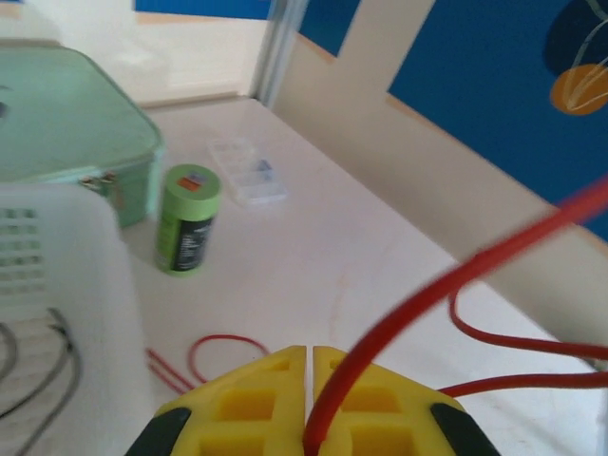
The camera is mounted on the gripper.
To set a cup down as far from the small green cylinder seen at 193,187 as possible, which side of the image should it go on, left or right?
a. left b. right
b
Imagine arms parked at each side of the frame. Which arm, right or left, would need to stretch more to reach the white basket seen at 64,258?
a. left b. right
b
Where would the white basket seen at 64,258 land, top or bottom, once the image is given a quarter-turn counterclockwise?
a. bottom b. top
a
